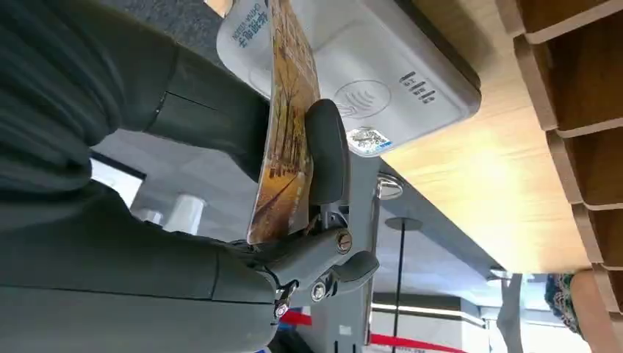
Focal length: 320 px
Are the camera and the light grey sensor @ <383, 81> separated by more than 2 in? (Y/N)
Y.
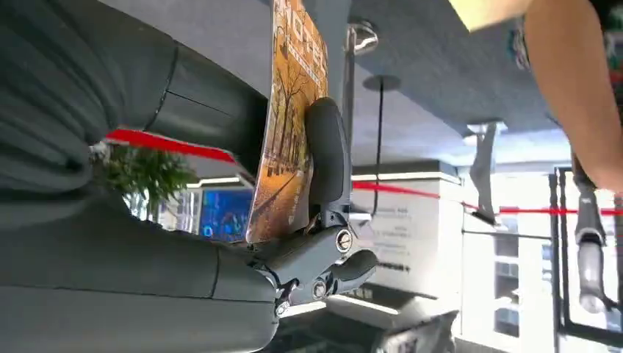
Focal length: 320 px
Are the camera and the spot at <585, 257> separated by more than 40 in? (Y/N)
Y.
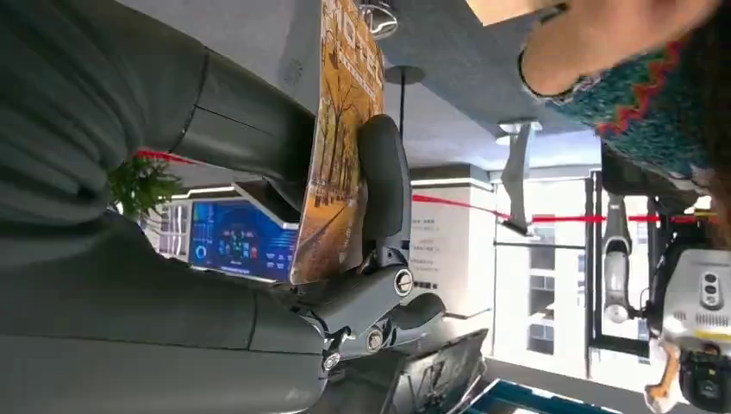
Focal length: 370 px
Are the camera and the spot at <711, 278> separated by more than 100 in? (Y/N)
N.
